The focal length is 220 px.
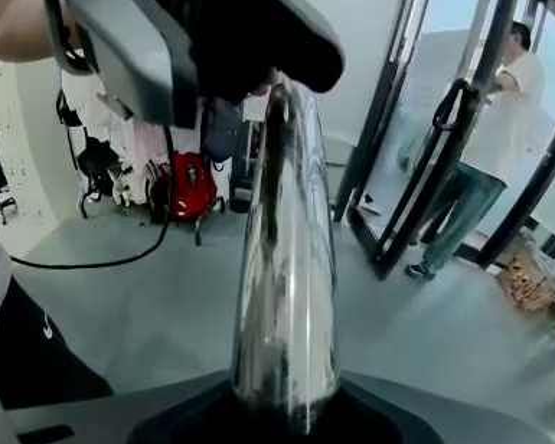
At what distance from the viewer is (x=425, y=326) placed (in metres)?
1.06

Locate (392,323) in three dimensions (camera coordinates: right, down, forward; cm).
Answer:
(66.5, 56.3, 106.2)

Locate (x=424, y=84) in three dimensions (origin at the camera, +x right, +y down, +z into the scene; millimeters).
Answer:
(966, -984, 1239)

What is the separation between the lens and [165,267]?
119.1cm

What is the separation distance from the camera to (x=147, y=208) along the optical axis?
5.368 ft

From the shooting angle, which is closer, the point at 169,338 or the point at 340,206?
the point at 169,338

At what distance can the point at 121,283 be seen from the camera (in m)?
1.04

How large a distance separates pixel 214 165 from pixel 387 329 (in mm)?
1440

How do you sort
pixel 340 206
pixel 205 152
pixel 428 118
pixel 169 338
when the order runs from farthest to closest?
pixel 340 206 → pixel 428 118 → pixel 205 152 → pixel 169 338

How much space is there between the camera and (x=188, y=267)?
1219mm

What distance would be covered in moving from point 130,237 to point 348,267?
1504 millimetres

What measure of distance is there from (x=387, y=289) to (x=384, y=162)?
3.151 ft

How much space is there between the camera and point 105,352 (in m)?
0.71

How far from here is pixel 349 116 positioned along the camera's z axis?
1.50m

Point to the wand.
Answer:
(283,265)

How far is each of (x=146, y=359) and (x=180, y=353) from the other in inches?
6.08

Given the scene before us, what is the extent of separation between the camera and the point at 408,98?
1321mm

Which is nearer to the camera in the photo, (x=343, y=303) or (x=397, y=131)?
(x=343, y=303)
